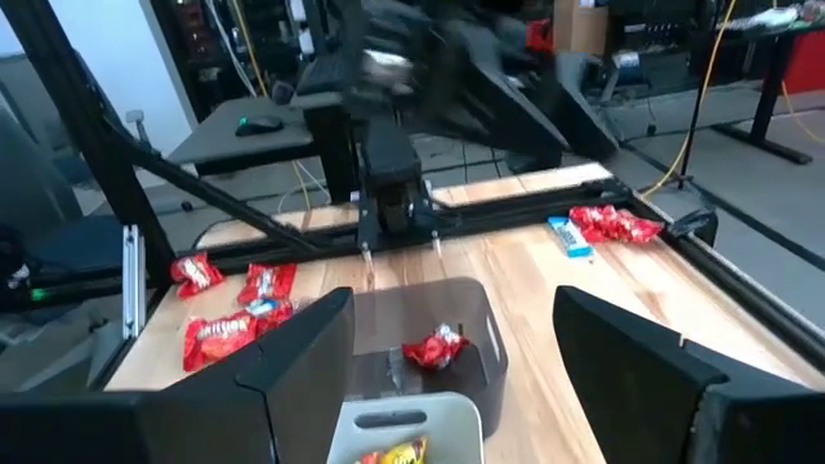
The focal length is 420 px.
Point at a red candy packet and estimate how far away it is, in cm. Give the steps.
Position in the image: (196, 272)
Opposite edges: (186, 258), (203, 290)
Size in the image = √((203 - 186)² + (290 - 258)²) = 36 px
Physical size ≈ 5.4 cm
Depth = focal length × physical size / size in the image = 420 × 5.4 / 36 = 63.0 cm
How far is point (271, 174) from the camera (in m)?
3.272
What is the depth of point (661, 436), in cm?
6.6
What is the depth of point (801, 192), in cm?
223.4
